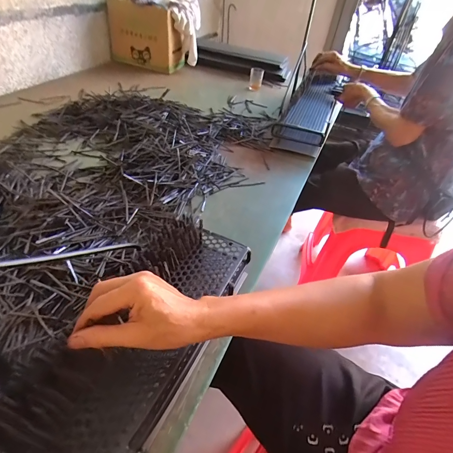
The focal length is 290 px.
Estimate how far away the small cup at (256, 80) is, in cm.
127.0
